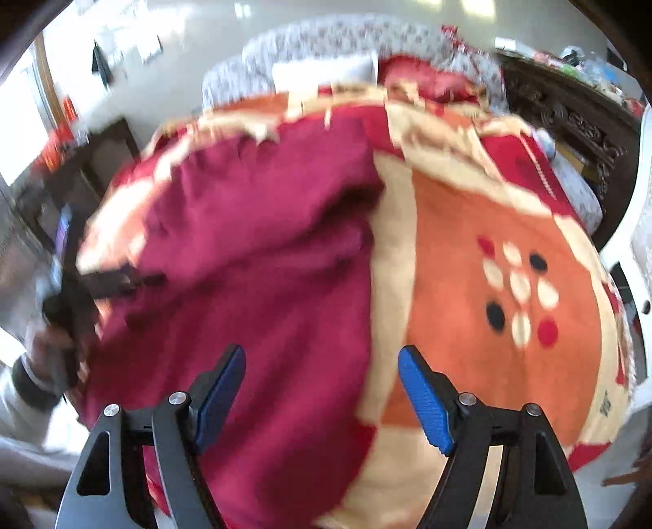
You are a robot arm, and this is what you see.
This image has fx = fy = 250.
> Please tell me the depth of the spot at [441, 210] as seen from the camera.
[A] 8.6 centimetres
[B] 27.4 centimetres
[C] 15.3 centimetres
B
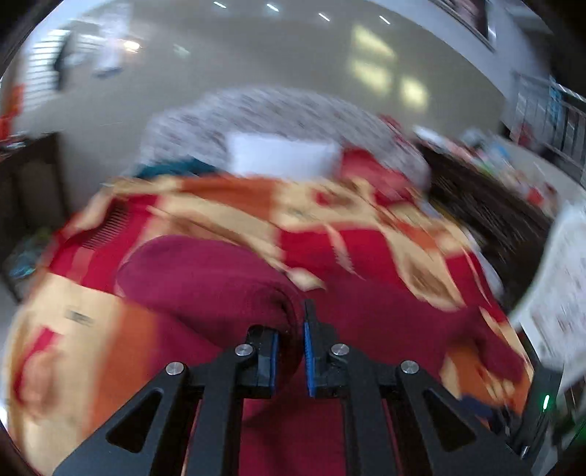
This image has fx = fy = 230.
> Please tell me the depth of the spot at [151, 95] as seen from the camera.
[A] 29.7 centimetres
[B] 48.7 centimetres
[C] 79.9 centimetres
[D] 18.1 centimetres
C
